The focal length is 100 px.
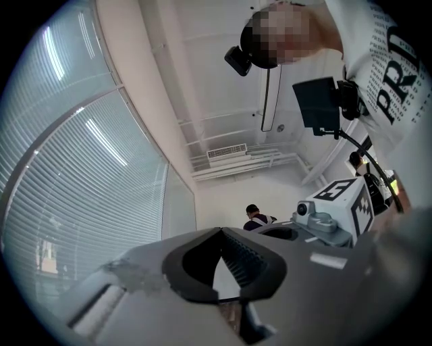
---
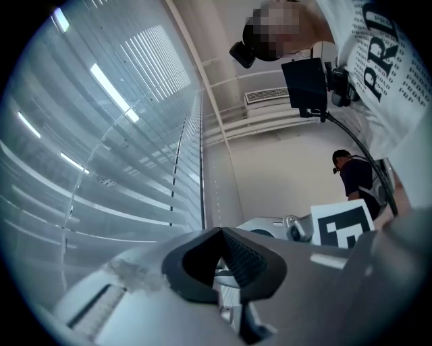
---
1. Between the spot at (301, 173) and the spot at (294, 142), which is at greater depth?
spot at (294, 142)
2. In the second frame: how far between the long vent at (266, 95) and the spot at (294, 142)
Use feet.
3.4
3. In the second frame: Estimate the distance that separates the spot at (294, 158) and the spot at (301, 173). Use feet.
0.9
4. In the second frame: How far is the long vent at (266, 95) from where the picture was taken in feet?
4.2
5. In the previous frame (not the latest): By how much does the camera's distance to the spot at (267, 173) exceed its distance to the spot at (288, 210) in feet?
1.9
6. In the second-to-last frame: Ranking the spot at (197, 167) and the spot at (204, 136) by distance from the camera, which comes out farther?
spot at (197, 167)
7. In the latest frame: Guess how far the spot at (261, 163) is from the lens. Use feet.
5.3
